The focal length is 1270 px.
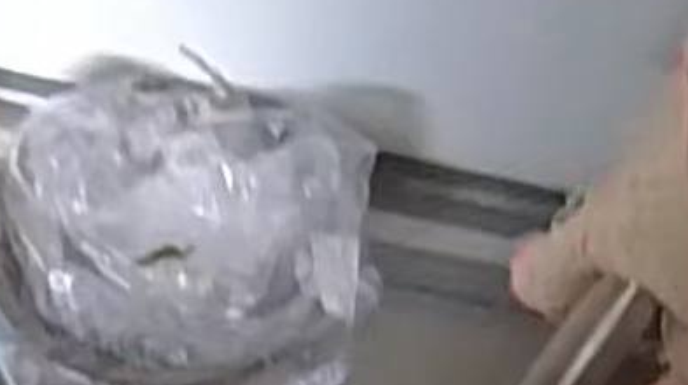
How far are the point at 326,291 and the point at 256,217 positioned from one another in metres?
0.057

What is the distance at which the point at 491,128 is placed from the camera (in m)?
0.767

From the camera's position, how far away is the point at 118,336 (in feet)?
2.273

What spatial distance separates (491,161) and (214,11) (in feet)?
0.640

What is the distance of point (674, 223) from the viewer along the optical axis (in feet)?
1.316

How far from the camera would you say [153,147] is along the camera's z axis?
75.7 centimetres

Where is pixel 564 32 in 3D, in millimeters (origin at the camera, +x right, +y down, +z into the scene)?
(123, -90, 717)

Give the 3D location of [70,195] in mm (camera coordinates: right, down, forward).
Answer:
(-151, 2, 698)

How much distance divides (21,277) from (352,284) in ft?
0.611

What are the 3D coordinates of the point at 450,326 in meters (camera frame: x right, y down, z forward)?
(0.062, 0.077, 0.753)

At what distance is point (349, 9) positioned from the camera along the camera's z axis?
30.42 inches

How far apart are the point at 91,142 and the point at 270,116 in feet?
0.360

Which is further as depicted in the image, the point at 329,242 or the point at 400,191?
the point at 400,191

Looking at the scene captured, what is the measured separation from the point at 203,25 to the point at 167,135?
3.33 inches

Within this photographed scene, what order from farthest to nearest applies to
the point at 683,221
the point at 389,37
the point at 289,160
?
the point at 389,37
the point at 289,160
the point at 683,221

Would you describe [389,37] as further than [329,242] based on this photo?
Yes

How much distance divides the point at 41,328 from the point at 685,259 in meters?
0.404

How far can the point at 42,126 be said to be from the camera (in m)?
0.707

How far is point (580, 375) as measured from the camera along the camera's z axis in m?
0.424

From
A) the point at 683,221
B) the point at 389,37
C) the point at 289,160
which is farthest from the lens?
the point at 389,37

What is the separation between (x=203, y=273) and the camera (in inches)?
27.17

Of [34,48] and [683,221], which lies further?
[34,48]

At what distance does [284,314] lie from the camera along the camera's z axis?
69.4 centimetres
